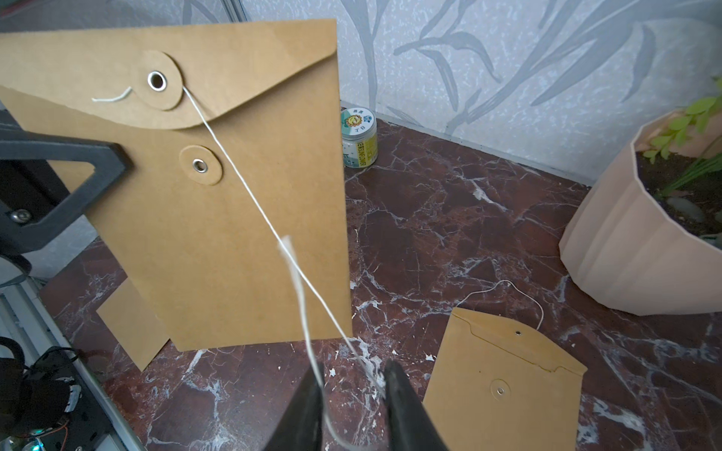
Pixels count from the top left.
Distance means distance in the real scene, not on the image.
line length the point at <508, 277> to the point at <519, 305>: 41 millimetres
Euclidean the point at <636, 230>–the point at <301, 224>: 341 millimetres
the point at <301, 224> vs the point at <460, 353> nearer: The point at <301, 224>
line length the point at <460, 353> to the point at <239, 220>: 347 millimetres
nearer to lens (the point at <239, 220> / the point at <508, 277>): The point at <239, 220>
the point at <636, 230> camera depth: 263 millimetres
